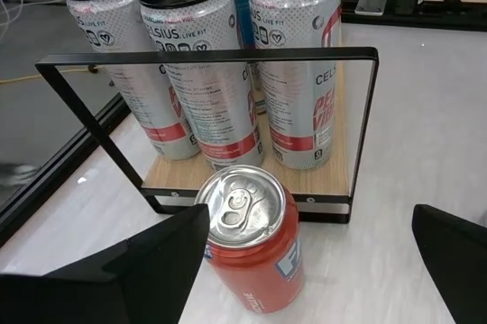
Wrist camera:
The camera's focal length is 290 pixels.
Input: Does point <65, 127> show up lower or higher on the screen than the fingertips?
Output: In the photo, point <65, 127> appears higher than the fingertips.
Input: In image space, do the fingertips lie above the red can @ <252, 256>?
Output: Yes.
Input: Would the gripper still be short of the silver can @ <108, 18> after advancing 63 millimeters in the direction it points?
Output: Yes.
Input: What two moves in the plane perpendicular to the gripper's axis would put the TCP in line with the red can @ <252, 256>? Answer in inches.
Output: Shift 1.0 inches to the left and 1.7 inches down.
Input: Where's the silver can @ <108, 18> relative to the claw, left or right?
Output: My answer: left.
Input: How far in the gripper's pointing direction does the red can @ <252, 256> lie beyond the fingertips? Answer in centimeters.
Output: Estimated 3.1 centimeters.
